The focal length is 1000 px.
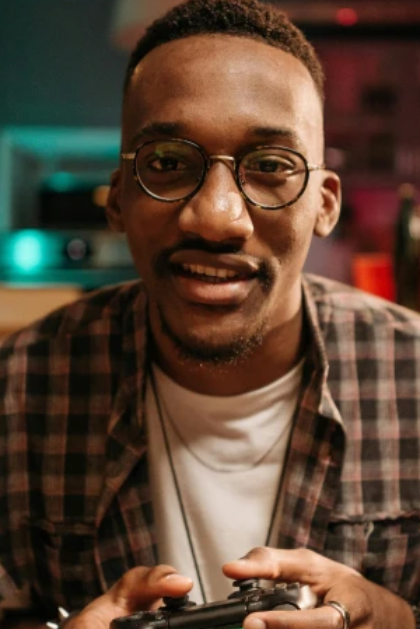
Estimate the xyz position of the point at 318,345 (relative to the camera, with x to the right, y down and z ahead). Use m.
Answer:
(0.12, 0.03, 1.10)

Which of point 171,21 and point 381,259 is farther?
point 381,259

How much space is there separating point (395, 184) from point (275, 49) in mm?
4217

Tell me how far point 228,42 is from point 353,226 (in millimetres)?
4500

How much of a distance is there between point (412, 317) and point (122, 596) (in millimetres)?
497

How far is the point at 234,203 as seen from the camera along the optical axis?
96 centimetres

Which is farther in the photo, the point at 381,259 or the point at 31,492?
the point at 381,259

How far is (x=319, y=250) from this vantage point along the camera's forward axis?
5461mm

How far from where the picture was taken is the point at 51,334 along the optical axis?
1.15 metres

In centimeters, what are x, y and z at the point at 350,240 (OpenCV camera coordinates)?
(77, -41, 547)

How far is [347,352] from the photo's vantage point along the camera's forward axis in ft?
3.65

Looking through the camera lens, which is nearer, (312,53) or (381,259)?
(312,53)

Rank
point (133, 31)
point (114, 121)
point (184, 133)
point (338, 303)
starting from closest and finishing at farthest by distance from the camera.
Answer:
point (184, 133) → point (338, 303) → point (133, 31) → point (114, 121)

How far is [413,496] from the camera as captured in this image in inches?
41.4

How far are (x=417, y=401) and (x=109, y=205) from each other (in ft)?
1.32

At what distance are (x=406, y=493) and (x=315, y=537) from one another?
0.11 m

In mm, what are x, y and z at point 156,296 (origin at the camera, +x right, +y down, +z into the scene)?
(-54, -18, 1004)

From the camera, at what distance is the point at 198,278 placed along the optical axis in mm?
978

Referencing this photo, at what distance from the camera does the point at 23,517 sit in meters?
1.08

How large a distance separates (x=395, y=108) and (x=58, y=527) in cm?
433

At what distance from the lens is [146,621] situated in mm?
785

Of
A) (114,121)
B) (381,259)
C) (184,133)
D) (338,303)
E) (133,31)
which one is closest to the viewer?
(184,133)

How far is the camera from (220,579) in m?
1.06
